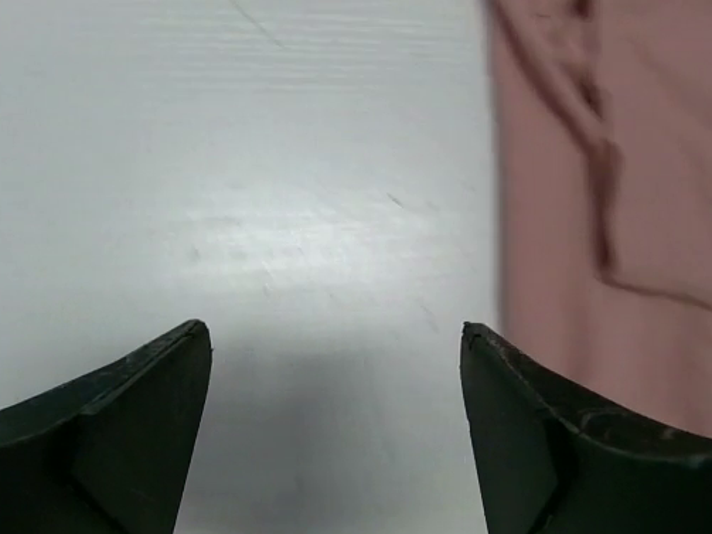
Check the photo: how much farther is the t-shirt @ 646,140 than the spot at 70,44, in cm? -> 4.1 centimetres, approximately.
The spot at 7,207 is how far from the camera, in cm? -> About 22.4 centimetres from the camera.
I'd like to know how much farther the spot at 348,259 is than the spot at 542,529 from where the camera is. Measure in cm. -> The spot at 348,259 sits 16.3 centimetres further back.
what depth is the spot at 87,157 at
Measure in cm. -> It's roughly 23.0 centimetres from the lens.
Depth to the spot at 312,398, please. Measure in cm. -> Close to 23.9 centimetres.
